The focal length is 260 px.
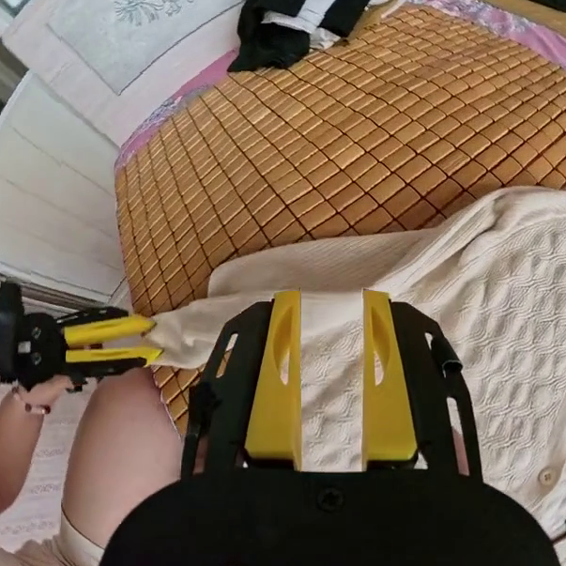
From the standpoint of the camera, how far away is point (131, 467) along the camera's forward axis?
309mm

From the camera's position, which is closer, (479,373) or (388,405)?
(388,405)

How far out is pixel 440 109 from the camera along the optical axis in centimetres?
28.6

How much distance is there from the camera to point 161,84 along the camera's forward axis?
60.9 cm

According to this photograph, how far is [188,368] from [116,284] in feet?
4.501

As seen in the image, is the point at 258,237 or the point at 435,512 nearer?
the point at 435,512

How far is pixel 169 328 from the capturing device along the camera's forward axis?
343mm

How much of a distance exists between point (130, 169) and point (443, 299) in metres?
0.728

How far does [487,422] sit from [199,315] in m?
0.331

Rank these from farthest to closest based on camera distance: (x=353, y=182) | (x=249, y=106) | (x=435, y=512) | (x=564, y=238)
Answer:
1. (x=249, y=106)
2. (x=353, y=182)
3. (x=564, y=238)
4. (x=435, y=512)

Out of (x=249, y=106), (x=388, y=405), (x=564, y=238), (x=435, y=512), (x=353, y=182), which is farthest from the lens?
(x=249, y=106)

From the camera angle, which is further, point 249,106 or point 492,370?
point 249,106

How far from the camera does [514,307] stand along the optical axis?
18.7cm

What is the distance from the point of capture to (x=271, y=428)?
64 millimetres

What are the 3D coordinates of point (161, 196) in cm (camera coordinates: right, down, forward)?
(-23.8, -16.5, 47.8)

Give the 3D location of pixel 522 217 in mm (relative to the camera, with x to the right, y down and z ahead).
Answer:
(242, -73, 192)

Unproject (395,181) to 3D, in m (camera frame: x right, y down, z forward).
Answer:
(0.132, -0.125, 0.286)

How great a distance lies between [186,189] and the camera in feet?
1.466

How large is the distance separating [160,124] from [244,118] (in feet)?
1.051

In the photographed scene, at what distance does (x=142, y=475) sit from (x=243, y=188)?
461mm

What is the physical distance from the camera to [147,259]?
44.1cm

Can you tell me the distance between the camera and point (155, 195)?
490mm

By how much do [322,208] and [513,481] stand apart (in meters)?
0.371
